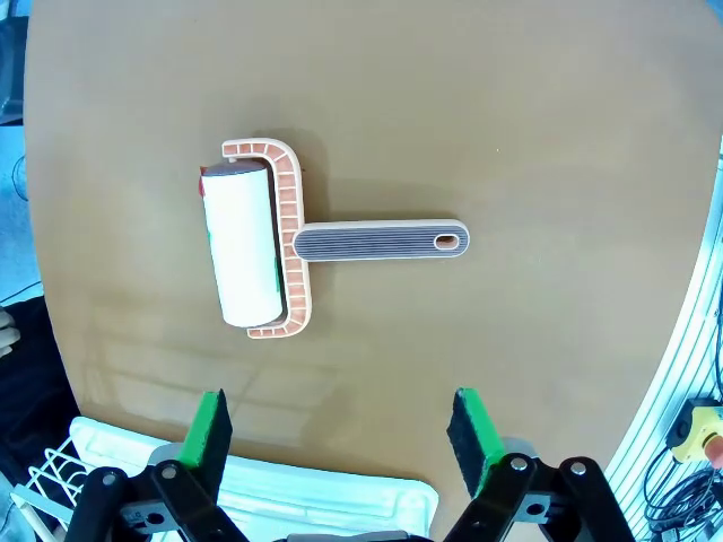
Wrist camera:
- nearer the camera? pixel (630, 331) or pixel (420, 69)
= pixel (420, 69)
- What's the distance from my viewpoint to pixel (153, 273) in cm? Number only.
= 31
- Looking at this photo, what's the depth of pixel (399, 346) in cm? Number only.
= 32
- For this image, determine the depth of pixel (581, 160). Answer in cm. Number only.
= 25
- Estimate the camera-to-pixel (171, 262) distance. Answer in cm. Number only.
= 31
